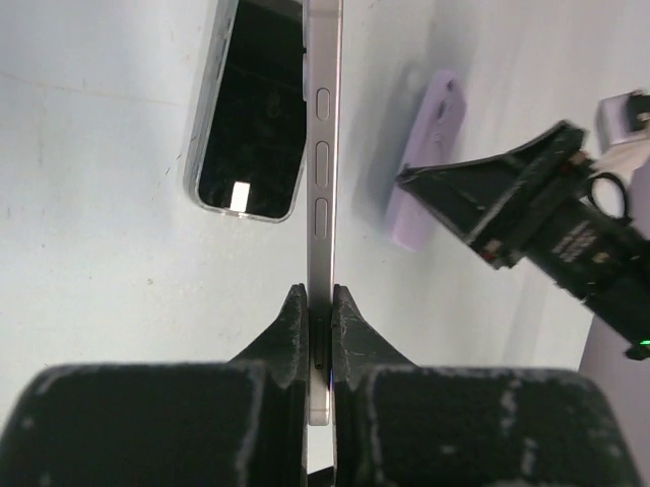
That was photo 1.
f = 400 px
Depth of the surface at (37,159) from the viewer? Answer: It's roughly 0.207 meters from the lens.
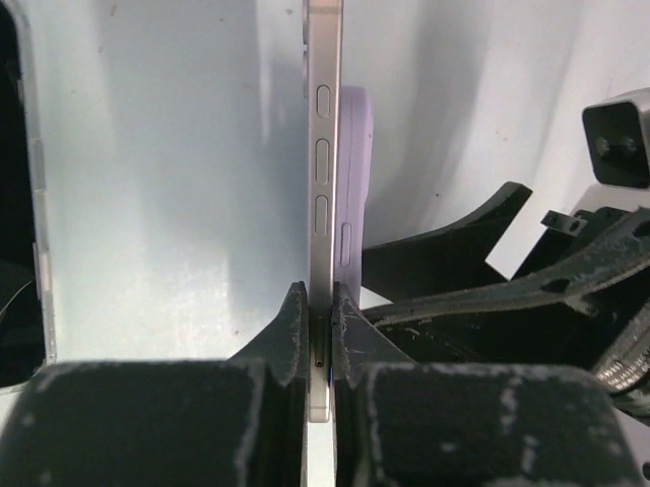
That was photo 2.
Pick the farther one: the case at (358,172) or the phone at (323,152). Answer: The case is the farther one.
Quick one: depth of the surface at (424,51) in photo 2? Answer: That's 0.221 meters.
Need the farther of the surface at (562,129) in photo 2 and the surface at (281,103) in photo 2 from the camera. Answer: The surface at (562,129) in photo 2 sits farther back.
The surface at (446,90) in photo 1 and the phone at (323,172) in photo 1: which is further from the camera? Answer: The surface at (446,90) in photo 1 is further away.
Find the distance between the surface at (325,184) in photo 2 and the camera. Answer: Roughly 0.100 meters.
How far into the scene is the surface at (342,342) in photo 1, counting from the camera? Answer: That's 0.090 meters.
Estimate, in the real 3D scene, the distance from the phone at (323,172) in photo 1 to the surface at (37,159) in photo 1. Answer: 0.190 meters
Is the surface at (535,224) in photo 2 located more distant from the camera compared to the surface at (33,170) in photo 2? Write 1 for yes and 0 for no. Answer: 1
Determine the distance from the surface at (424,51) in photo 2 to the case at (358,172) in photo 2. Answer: Straight line: 0.122 meters.
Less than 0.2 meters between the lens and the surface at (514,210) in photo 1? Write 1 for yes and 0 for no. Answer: 0
